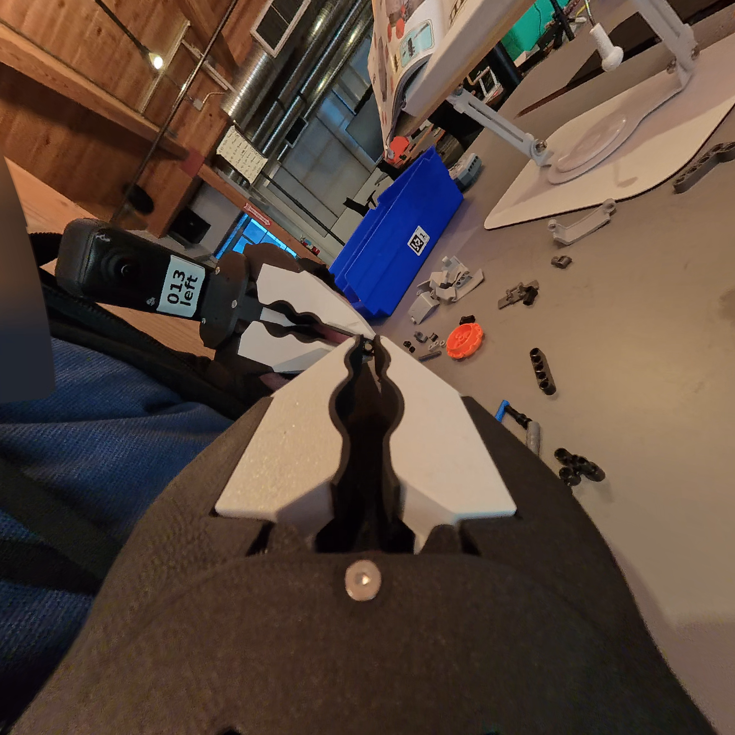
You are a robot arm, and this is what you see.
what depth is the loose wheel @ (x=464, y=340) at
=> 297 mm, roughly.
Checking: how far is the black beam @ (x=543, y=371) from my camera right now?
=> I'd estimate 210 mm.
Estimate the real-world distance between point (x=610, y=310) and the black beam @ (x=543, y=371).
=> Best guess: 59 mm.
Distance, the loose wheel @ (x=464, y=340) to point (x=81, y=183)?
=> It's about 5169 mm.
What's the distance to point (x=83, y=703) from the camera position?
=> Point (x=83, y=703) sits about 38 mm away.
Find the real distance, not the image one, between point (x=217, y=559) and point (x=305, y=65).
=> Looks like 6538 mm.
